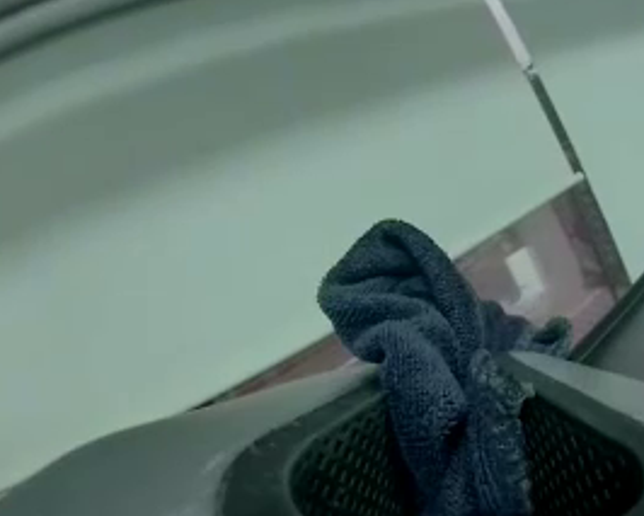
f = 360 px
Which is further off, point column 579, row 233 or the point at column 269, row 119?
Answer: Point column 579, row 233.
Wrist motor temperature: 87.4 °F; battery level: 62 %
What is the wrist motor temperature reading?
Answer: 87.4 °F
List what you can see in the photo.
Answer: Blue cloth, gripper, pale surface, reddish flat panel
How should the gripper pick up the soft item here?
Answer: Pinch a fold and lift gently
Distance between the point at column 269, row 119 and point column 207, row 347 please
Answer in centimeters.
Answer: 33.0 centimetres.
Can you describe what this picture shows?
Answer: A crumpled dark blue cloth is in front of a dark, textured gripper, with a smooth pale surface behind it.
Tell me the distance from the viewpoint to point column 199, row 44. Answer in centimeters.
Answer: 52.3 centimetres.
